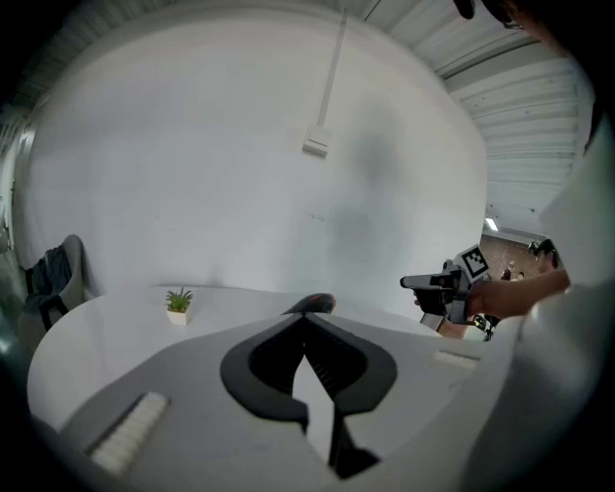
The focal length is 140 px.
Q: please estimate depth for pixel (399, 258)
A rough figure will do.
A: 26 inches.
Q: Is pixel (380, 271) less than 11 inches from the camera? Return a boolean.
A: False
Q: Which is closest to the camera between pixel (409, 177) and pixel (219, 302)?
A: Pixel (219, 302).
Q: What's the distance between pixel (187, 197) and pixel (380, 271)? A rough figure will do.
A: 33 inches.
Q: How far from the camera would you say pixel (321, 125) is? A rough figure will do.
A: 17 inches.
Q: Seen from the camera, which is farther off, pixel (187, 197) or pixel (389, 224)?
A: Pixel (389, 224).
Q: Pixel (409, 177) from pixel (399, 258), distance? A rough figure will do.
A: 16 inches.
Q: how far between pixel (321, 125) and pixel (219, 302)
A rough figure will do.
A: 28 inches.
